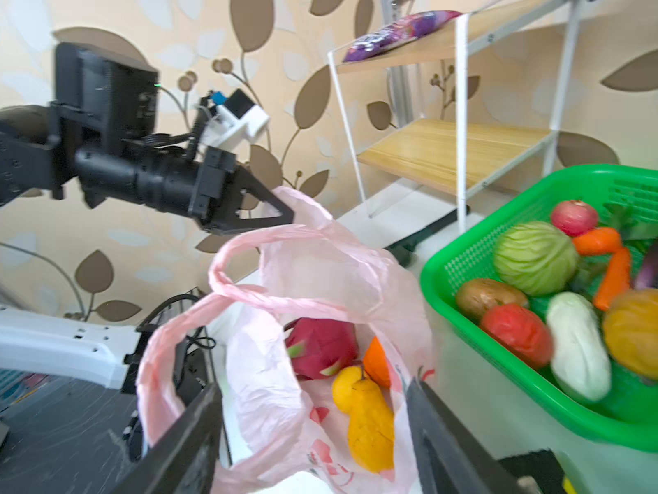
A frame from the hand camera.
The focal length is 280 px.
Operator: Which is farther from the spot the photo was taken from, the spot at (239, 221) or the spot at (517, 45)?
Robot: the spot at (517, 45)
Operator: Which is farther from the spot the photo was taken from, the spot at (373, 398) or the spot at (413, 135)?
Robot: the spot at (413, 135)
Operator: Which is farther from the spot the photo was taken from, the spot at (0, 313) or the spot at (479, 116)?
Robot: the spot at (479, 116)
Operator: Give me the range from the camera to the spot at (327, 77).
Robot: The depth is 0.683 metres.
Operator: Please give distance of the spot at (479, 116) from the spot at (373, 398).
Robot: It comes to 0.617 metres.
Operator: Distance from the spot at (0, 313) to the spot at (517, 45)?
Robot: Approximately 0.867 metres.
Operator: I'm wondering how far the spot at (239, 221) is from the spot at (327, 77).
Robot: 0.554 metres
